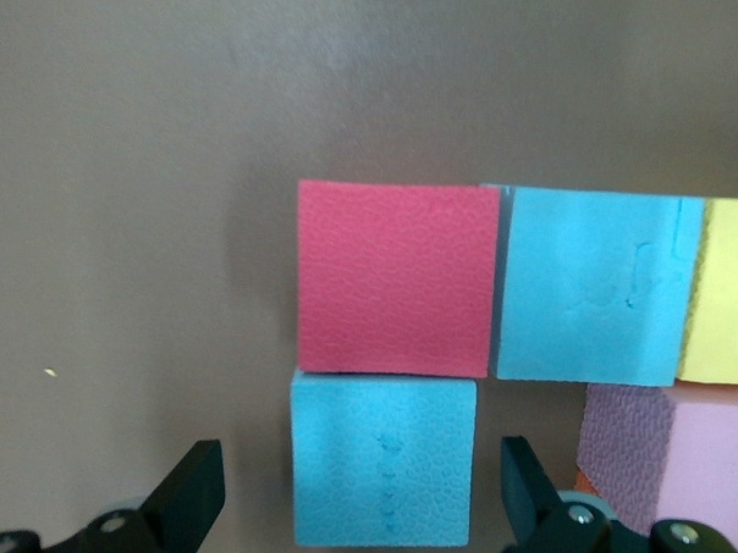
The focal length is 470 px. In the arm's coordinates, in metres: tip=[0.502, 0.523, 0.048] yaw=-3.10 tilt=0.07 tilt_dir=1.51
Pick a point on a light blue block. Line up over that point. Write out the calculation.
Light blue block: at (383, 459)
Where the gripper would land: (362, 443)
Gap right in the picture ≈ 0.007 m
Gap up in the picture ≈ 0.001 m
Picture right, in the arm's axes = (cos(yaw), sin(yaw)) = (cos(-3.10), sin(-3.10)) = (-0.999, -0.042)
Picture up, in the arm's axes = (-sin(yaw), cos(yaw)) = (0.042, -0.999)
Move = gap right * picture right + gap up * picture up = 0.007 * (-0.999, -0.042) + 0.001 * (0.042, -0.999) = (-0.007, -0.001) m
New position = tip + move = (0.502, 0.523) + (-0.007, -0.001) = (0.495, 0.522) m
Length of the move = sqrt((-0.007)^2 + (-0.001)^2) = 0.007 m
Lined up already (within 0.02 m)? 0.007 < 0.02, so yes
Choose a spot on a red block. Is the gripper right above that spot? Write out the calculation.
Red block: at (398, 281)
Where the gripper would land: (362, 443)
Gap right in the picture ≈ 0.013 m
Gap up in the picture ≈ 0.059 m
Picture right, in the arm's axes = (cos(yaw), sin(yaw)) = (cos(-3.10), sin(-3.10)) = (-0.999, -0.042)
Picture up, in the arm's axes = (-sin(yaw), cos(yaw)) = (0.042, -0.999)
Move = gap right * picture right + gap up * picture up = 0.013 * (-0.999, -0.042) + 0.059 * (0.042, -0.999) = (-0.011, -0.059) m
New position = tip + move = (0.502, 0.523) + (-0.011, -0.059) = (0.491, 0.464) m
Length of the move = sqrt((-0.011)^2 + (-0.059)^2) = 0.060 m
Lined up (within 0.02 m)? 0.060 >= 0.02, so no
